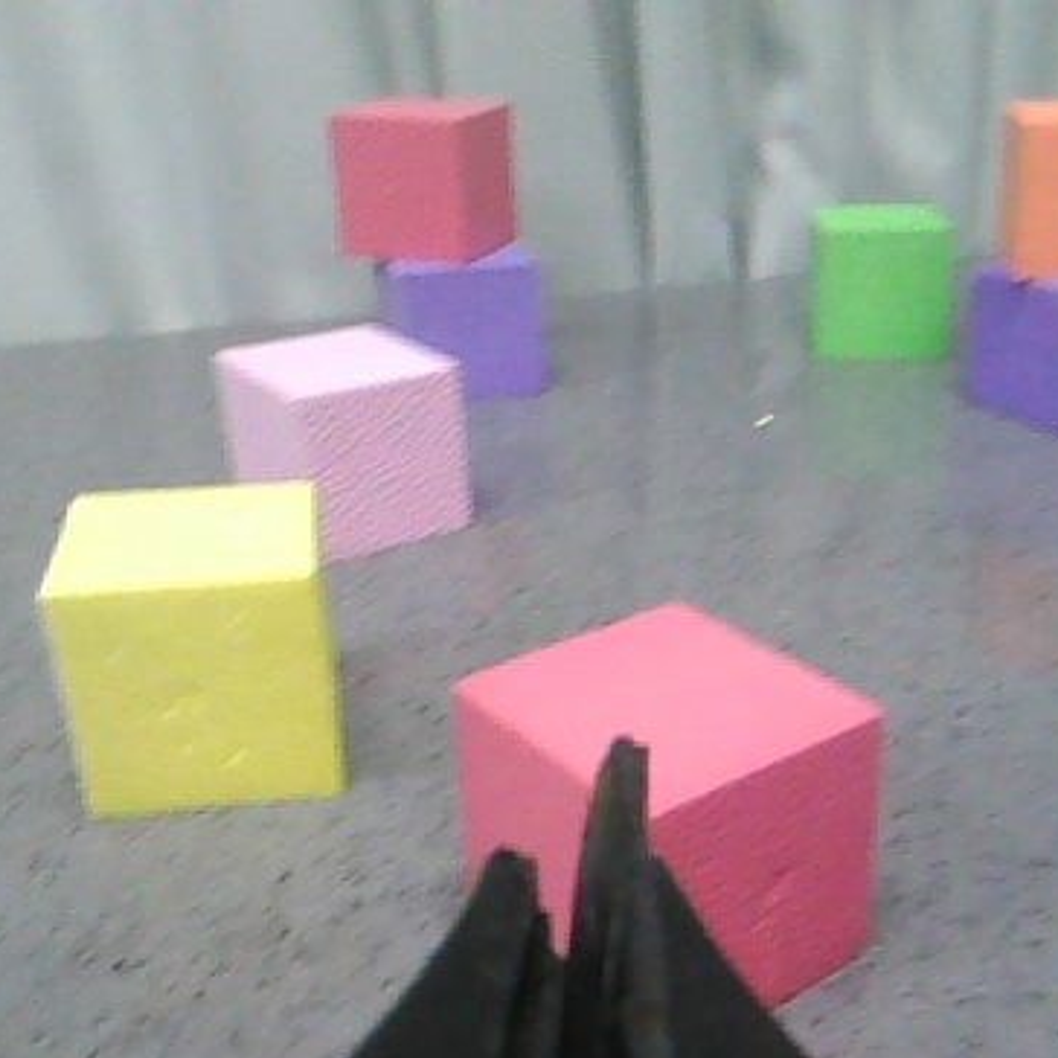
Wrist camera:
1. Suppose a leash fixed at the camera lets a toy go as far as the red cube at [675, 789] at most. Could the toy get to the pink cube at [350, 437]?
no
2. If you listed the objects in the order a Hebrew reader scans a line, which comes first, the yellow cube at [202, 643] or the red cube at [675, 789]?
the red cube
3. In a per-half count of items, which half's total, left or right, does the pink cube at [350, 437] not add to?
right
4. With x increasing rightward in the image, would sorting the list [the yellow cube at [202, 643], the red cube at [675, 789]] by ascending x leave it unchanged?
yes
5. In photo terms, if a rope tied to the pink cube at [350, 437] is pulled rightwards, does the pink cube at [350, 437] move toward the centre or away from the centre?
toward the centre
6. Dragging both straight at the camera, does the red cube at [675, 789] reach it before the pink cube at [350, 437]?
yes
